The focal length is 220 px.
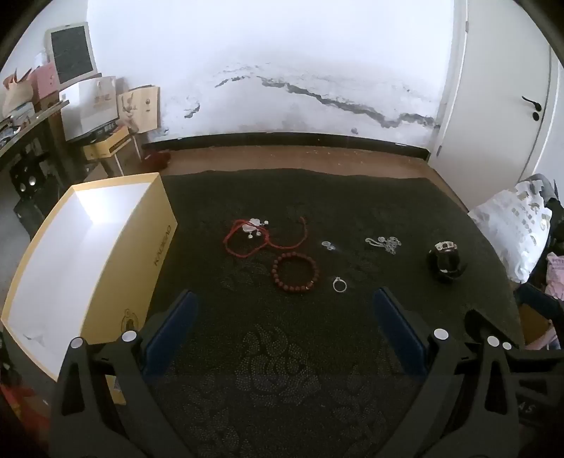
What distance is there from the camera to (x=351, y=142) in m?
1.54

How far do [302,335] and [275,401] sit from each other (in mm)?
87

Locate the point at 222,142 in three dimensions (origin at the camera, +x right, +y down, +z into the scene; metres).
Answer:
(-0.463, -0.661, 1.516)

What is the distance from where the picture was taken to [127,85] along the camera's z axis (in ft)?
3.41

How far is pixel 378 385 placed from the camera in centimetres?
18.3

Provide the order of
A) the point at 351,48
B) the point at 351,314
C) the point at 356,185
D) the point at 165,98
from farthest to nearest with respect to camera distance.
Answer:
the point at 165,98
the point at 351,48
the point at 356,185
the point at 351,314

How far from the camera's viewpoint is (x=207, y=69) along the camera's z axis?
1.10 meters

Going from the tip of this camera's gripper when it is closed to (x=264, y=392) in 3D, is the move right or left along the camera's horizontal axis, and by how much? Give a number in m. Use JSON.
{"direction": "left", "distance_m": 0.020}

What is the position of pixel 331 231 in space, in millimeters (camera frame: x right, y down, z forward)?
(81, 6, 351)

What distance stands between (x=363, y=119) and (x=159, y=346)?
1.73 m

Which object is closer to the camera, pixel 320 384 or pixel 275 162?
pixel 320 384

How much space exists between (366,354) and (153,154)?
5.389 ft

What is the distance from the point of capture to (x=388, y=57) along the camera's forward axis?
3.391 feet

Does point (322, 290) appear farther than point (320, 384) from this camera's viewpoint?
Yes

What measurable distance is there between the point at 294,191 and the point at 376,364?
0.33 m

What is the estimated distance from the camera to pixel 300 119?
1.43m

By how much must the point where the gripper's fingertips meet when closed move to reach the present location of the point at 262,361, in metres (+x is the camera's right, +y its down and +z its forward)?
(-0.023, 0.115, 0.078)

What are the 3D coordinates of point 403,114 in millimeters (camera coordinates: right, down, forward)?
(962, -907, 1350)

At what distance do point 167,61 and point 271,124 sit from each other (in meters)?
0.93

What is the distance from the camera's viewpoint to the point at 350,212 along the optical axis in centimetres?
38.7

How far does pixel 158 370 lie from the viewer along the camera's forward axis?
6.0 centimetres

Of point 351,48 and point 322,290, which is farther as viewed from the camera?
point 351,48

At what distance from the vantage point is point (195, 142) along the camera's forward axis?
1.50 m

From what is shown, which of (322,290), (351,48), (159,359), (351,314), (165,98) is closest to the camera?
(159,359)

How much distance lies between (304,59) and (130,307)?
1.55 meters

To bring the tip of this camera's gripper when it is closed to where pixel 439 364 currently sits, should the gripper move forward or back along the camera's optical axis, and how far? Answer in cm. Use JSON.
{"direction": "back", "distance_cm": 8.4}

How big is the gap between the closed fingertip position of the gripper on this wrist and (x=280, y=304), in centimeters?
14.4
